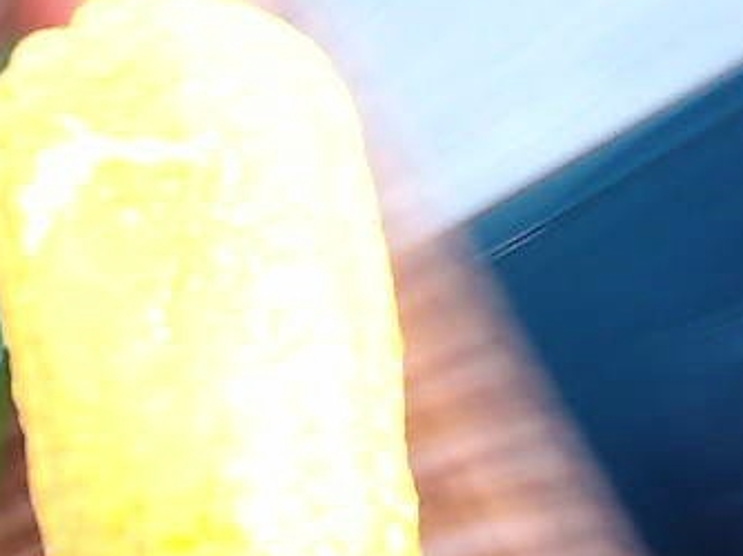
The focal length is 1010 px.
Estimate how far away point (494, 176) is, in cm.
31.2
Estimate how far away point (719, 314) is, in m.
0.308
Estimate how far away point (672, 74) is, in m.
0.329
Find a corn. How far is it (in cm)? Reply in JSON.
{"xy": [185, 247], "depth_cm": 9.3}
